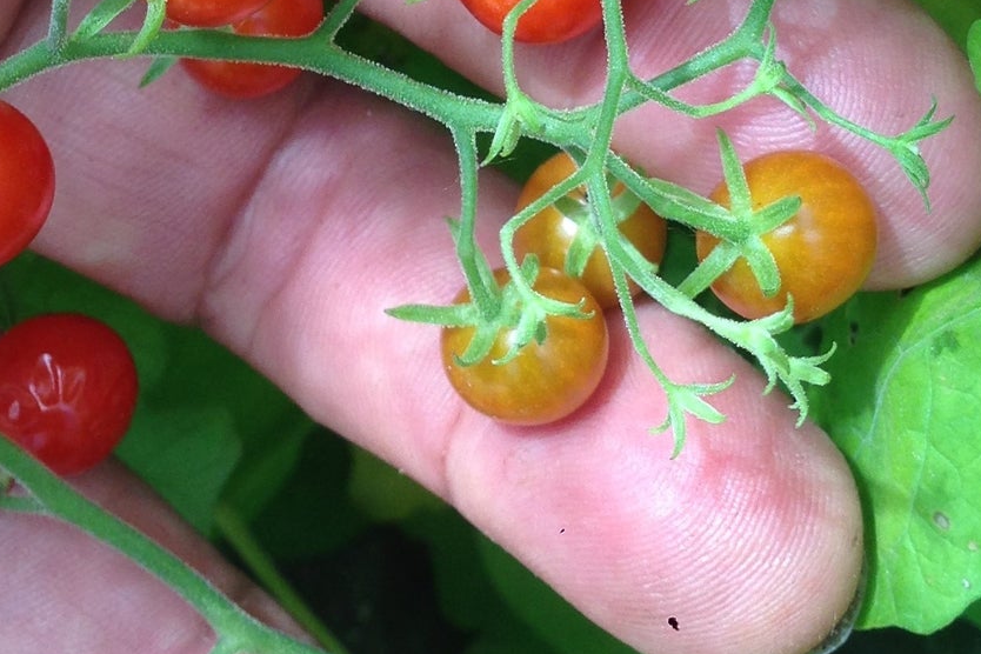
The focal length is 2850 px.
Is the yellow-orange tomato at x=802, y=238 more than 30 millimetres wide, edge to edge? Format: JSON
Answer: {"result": false}
